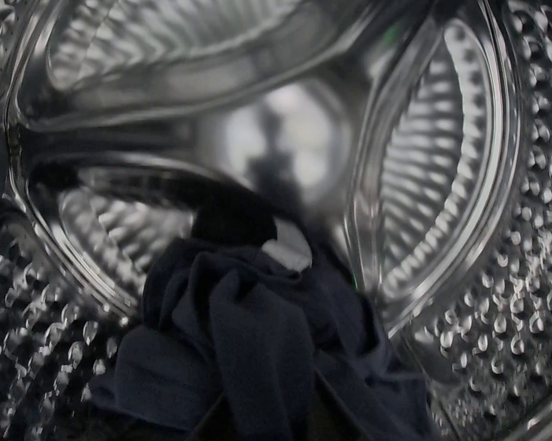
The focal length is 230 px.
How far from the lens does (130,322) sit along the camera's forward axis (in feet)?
0.673

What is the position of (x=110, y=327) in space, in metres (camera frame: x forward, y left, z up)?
(0.195, 0.179, -0.111)

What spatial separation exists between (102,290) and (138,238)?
0.080 m

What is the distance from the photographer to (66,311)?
0.163 m

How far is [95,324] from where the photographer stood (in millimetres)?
183

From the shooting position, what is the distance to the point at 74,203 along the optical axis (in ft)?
0.555

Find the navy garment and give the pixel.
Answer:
[247, 319]

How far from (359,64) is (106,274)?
0.285 meters

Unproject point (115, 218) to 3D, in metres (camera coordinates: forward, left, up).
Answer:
(0.183, 0.147, 0.005)

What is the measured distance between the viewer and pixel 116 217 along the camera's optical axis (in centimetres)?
18.3

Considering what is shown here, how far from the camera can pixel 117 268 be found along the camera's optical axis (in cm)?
20.1

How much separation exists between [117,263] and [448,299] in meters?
0.356

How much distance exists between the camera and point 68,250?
17.8 centimetres

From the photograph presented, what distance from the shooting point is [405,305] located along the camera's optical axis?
0.773 ft

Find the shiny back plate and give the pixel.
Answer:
(284, 133)
